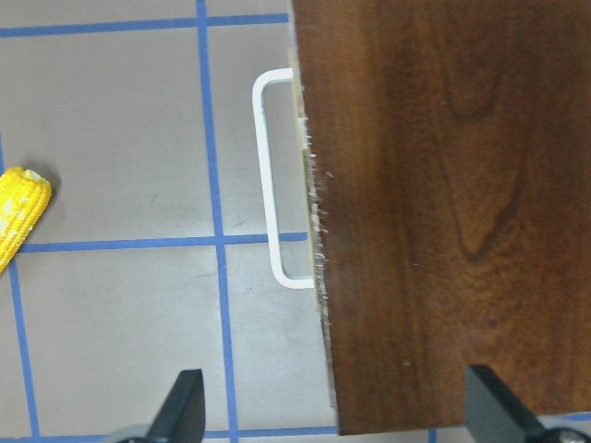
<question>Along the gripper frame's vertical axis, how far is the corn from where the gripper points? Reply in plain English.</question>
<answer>A correction of 2.2 inches up.</answer>
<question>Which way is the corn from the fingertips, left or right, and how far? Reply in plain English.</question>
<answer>Roughly 11.8 inches left.</answer>
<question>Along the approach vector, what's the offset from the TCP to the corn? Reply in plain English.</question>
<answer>The corn: 11.5 inches.</answer>
